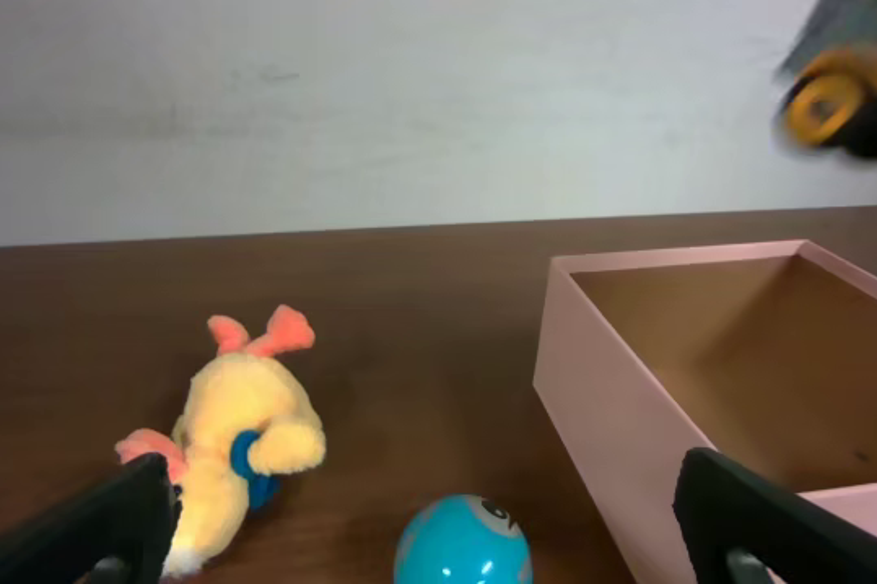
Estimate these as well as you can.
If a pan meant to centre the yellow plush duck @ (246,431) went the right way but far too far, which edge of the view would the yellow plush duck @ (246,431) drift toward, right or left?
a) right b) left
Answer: a
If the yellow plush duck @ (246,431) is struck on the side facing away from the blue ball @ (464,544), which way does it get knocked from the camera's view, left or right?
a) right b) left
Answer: a
